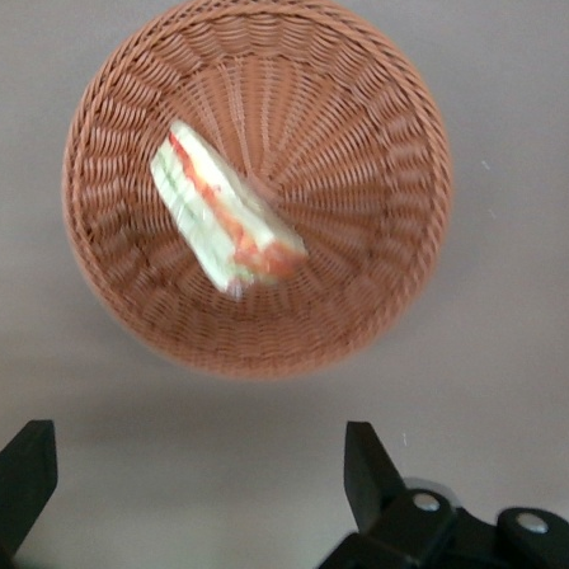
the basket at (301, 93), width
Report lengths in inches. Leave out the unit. 11.5
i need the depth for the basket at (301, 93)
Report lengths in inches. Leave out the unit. 15.3
